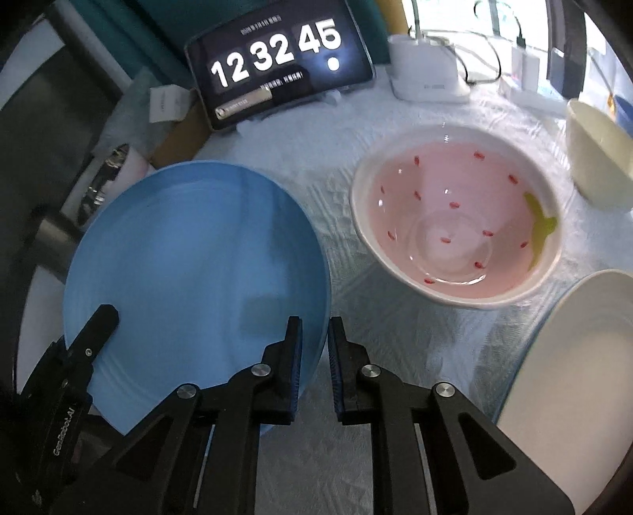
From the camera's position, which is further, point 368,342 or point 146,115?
point 146,115

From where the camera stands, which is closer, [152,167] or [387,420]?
[387,420]

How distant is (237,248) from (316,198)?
0.076 metres

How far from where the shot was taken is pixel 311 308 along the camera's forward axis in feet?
0.441

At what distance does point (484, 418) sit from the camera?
0.047 metres

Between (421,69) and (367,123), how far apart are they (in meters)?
0.108

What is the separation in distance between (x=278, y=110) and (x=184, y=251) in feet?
0.758

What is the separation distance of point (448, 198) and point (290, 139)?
0.627 feet

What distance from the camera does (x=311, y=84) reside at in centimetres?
25.1

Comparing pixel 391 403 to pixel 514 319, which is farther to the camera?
pixel 514 319

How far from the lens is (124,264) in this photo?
0.485 ft

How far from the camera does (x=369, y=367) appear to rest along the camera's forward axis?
0.261 ft

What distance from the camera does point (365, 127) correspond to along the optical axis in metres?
0.224

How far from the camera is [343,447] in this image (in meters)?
0.109

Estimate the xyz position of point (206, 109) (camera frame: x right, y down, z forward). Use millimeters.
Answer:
(-152, -212, 278)

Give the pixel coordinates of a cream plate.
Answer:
(574, 376)

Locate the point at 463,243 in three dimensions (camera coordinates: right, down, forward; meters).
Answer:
(0.093, -0.009, 0.131)

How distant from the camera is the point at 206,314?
0.159 metres

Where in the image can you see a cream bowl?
(597, 158)
